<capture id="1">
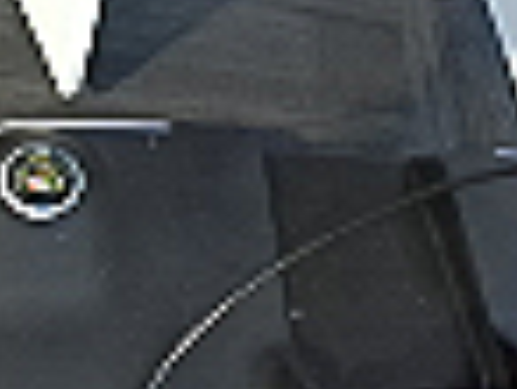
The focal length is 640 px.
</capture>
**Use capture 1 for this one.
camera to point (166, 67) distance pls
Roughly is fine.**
86 centimetres

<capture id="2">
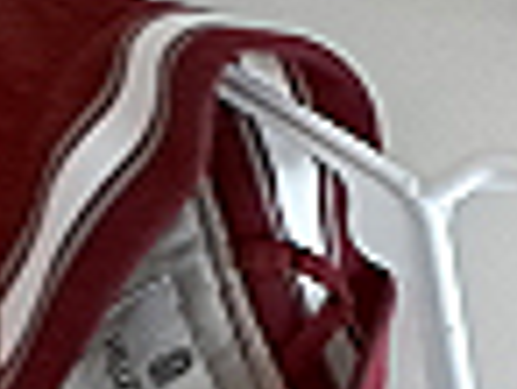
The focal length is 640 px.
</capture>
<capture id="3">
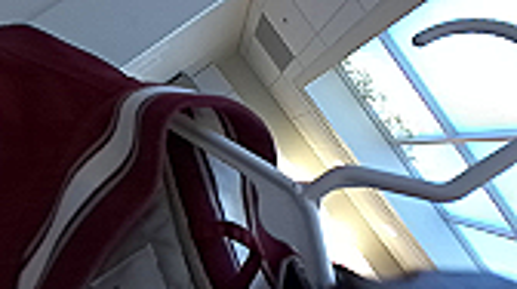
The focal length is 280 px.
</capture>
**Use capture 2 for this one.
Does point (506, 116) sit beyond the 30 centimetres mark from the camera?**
no

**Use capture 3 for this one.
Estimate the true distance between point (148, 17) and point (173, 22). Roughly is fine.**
3 centimetres

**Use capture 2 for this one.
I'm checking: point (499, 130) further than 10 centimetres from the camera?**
yes

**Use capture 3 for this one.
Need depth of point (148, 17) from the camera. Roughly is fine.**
35 centimetres

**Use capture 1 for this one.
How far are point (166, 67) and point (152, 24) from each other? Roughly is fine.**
6 centimetres

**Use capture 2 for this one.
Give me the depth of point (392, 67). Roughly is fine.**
25 centimetres

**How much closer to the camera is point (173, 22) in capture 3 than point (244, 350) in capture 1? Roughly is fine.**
11 centimetres

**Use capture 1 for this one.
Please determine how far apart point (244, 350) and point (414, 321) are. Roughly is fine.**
17 centimetres

